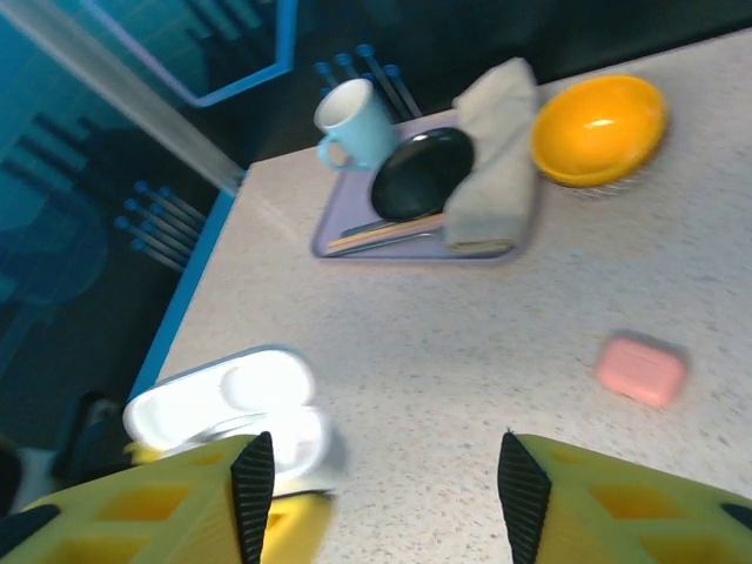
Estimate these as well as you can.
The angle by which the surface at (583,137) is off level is 31°.
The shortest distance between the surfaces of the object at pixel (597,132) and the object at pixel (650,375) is 13 cm.
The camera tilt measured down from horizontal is 46°.
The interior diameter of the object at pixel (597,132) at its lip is 10 cm.
